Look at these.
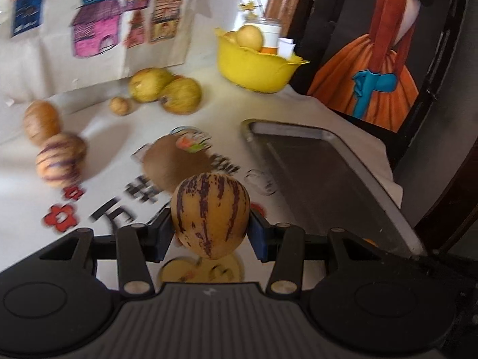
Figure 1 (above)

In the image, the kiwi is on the left.
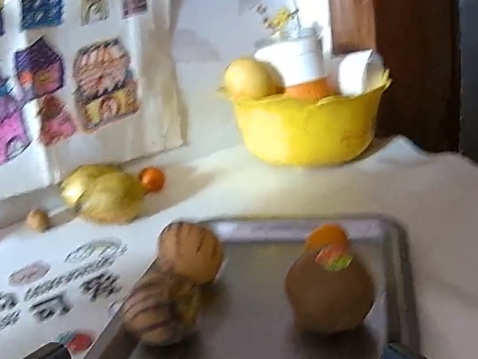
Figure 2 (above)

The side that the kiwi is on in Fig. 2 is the right.
